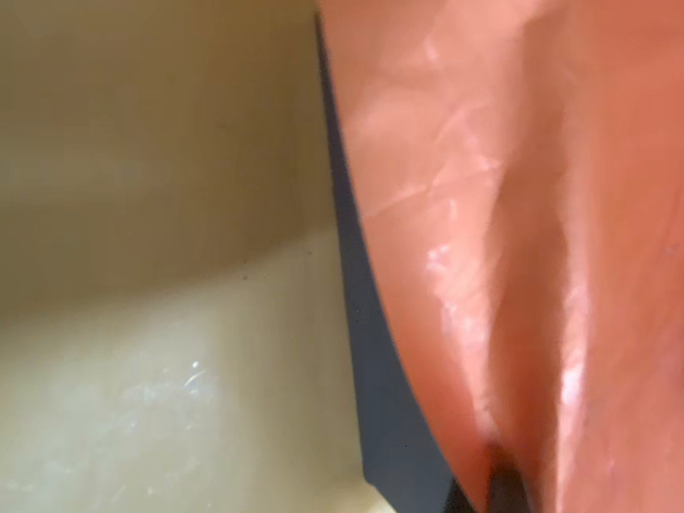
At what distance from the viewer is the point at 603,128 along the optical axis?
69 millimetres

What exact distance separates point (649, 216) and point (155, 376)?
10.8 centimetres

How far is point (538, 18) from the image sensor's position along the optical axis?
59 millimetres

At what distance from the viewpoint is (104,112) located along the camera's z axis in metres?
0.11

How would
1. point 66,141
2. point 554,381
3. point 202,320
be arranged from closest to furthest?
1. point 554,381
2. point 66,141
3. point 202,320

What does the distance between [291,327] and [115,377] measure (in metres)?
0.04

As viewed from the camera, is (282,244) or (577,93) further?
(282,244)

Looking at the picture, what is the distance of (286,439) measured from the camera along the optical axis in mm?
152

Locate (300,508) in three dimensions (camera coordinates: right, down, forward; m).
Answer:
(-0.009, 0.065, 0.161)

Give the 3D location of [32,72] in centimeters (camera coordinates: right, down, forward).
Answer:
(-5.0, -3.0, 10.4)

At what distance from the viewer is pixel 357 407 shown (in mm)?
161

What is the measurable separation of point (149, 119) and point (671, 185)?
100 millimetres

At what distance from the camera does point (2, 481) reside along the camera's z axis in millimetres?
123

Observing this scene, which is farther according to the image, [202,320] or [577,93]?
[202,320]

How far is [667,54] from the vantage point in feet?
0.23

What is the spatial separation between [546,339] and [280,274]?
7.1cm

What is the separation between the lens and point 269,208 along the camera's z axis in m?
0.13
